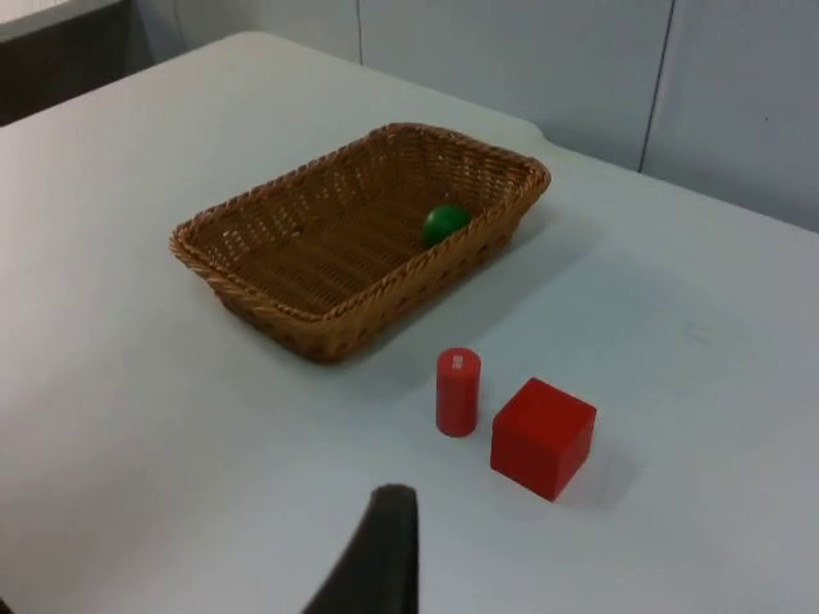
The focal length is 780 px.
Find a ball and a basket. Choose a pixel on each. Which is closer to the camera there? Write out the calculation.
Ball: at (444, 227), depth ~ 65.1 cm
Basket: at (321, 321), depth ~ 53.4 cm
Compare the depths: 53.4 < 65.1
Answer: basket
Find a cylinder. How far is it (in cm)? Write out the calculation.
Location: (457, 393)
Edges: (437, 392), (479, 393)
Size in pixels = sqrt((479 - 437)**2 + (393 - 392)**2) = 42 px
Actual size ~ 2.8 cm
Depth = focal length * actual size / size in pixels = 780 * 2.8 / 42 = 52.0 cm
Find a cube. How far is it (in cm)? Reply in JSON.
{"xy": [544, 436], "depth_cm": 47.4}
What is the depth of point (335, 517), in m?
0.493
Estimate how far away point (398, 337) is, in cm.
62.0
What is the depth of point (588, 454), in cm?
52.0
